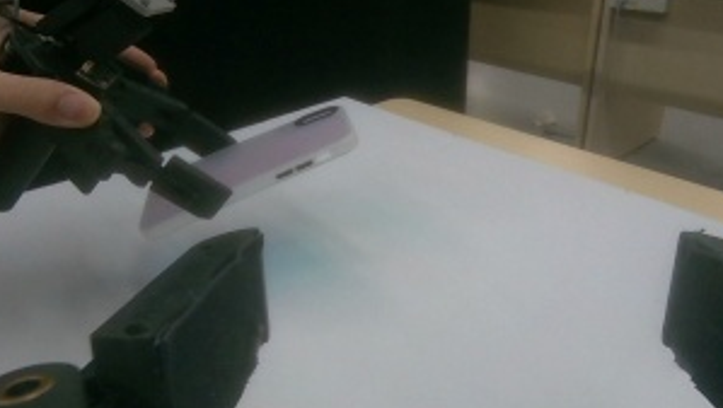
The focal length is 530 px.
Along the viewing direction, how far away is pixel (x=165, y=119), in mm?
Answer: About 374 millimeters
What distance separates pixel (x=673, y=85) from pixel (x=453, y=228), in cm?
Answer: About 143.2 centimeters
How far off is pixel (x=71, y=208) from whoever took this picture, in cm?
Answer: About 47.7 centimeters
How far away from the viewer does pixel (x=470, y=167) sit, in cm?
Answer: About 49.2 centimeters
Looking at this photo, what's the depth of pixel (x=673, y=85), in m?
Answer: About 1.484 meters
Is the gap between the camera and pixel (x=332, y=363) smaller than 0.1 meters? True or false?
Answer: False
